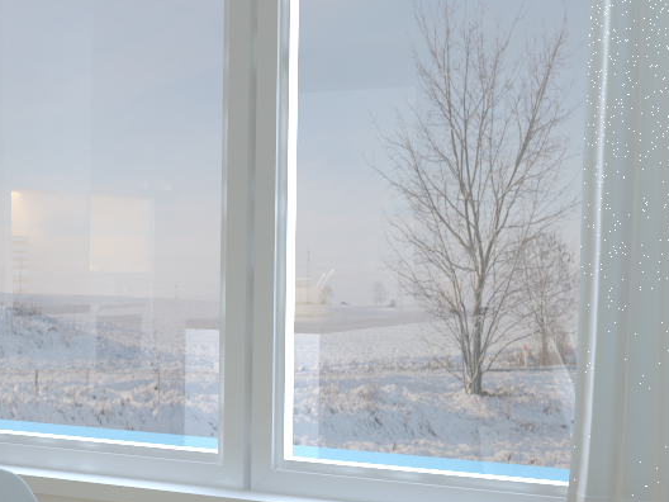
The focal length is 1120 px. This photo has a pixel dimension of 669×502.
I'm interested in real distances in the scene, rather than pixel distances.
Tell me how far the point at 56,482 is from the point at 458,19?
1728 mm

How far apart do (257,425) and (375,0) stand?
1.20 metres

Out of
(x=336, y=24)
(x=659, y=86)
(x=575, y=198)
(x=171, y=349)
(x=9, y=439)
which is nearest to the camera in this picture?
(x=659, y=86)

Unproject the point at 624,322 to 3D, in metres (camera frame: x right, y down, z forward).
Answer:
(0.67, 0.16, 2.58)

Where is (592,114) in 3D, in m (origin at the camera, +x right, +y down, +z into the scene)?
(0.61, -0.32, 2.66)

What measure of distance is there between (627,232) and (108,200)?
1.56m

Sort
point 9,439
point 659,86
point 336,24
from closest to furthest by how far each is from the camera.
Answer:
1. point 659,86
2. point 336,24
3. point 9,439

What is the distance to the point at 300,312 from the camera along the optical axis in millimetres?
3086

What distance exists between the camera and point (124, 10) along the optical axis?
3.34 meters

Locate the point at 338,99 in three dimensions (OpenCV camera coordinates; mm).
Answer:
(12, -410, 3048)

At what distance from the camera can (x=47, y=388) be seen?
3.44 metres

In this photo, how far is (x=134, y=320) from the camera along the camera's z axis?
10.9 ft

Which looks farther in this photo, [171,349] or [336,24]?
[171,349]

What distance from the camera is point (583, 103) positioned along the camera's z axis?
109 inches

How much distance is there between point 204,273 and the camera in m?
3.21

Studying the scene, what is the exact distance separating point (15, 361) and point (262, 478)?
36.8 inches

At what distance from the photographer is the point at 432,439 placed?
2.92 m

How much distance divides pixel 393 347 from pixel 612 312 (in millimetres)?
638

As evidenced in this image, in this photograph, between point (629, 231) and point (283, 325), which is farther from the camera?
point (283, 325)

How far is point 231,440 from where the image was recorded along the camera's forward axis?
313cm

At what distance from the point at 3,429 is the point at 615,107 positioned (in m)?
2.11

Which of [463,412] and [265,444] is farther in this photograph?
[265,444]

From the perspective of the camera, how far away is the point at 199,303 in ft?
10.6
